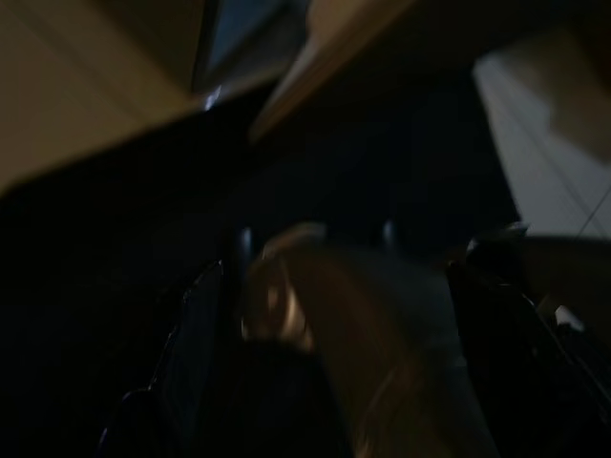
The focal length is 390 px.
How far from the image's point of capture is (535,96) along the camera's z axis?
924mm

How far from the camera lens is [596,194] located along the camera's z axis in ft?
3.20

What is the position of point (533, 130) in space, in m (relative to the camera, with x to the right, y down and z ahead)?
(0.520, -0.228, 0.917)

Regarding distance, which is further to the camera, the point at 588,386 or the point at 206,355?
the point at 206,355

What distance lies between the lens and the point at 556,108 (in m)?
0.95

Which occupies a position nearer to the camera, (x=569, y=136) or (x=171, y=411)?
(x=171, y=411)

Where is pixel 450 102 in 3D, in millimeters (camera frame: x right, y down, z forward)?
(303, -271, 849)

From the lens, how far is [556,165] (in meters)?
0.94

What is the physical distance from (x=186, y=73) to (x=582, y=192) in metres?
0.94

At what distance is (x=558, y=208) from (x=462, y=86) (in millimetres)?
373

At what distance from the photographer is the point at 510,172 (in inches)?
34.97

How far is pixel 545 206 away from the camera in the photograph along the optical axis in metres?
0.92

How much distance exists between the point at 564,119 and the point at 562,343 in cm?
108.9

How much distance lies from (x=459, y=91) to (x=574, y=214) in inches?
16.46

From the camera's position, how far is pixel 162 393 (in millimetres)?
69

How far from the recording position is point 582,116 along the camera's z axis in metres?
0.97

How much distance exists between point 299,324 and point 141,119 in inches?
19.53

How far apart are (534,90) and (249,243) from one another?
0.76m

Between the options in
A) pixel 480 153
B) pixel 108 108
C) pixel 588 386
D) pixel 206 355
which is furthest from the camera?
pixel 480 153

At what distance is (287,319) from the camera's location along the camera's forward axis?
321 mm

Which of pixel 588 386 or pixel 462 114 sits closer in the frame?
pixel 588 386

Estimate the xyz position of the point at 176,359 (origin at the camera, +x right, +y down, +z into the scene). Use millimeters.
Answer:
(-26, 25, 76)

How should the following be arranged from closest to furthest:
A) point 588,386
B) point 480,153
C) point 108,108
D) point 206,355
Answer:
point 588,386 < point 206,355 < point 108,108 < point 480,153
